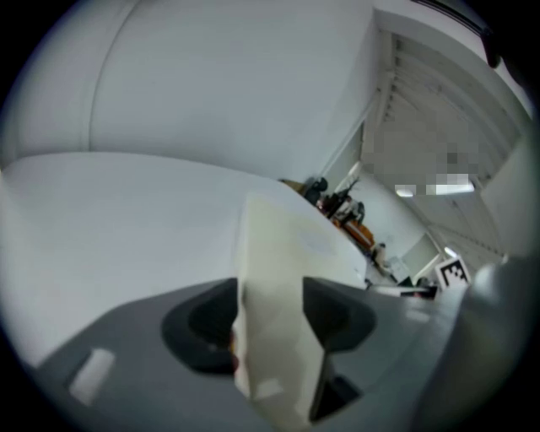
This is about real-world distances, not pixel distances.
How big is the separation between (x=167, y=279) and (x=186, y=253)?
45 millimetres

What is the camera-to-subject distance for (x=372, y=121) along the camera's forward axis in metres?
1.638

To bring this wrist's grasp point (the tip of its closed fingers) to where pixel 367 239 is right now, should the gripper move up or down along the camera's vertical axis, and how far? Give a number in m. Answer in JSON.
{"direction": "down", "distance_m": 0.869}

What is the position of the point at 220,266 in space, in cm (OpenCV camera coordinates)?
(-7.1, 7.0, 16.1)

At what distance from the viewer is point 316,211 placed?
62.3 cm

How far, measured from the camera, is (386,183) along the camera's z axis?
3.881 metres

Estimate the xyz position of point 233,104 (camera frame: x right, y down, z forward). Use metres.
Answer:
(-0.146, -0.421, 0.375)

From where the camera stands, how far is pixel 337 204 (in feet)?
10.070

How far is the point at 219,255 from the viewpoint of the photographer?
6.86 inches

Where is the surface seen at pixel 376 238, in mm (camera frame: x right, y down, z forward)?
(4401, 966, 4400)

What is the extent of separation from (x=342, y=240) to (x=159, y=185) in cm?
62.8

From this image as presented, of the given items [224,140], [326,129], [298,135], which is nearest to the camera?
[224,140]

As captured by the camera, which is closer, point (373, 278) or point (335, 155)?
point (335, 155)

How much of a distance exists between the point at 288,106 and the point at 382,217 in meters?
5.757

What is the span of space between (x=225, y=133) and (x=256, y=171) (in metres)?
0.323

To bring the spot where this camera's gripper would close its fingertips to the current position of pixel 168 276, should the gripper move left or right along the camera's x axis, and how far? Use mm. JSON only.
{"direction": "left", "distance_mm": 129}

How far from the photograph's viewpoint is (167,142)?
0.317 meters

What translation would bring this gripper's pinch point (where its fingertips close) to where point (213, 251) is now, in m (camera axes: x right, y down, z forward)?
(-0.096, 0.000, 0.064)

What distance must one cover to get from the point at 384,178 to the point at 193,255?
6.012 meters

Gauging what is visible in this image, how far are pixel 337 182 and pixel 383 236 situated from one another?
10.668 feet

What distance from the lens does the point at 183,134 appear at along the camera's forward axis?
1.114 feet

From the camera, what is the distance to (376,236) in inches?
173.11

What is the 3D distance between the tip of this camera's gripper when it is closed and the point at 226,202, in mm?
233

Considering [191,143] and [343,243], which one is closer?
[191,143]

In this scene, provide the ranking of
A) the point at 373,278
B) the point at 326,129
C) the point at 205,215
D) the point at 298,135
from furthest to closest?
the point at 373,278 > the point at 326,129 > the point at 298,135 > the point at 205,215

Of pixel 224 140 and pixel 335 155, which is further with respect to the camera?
pixel 335 155

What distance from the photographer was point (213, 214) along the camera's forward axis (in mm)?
235
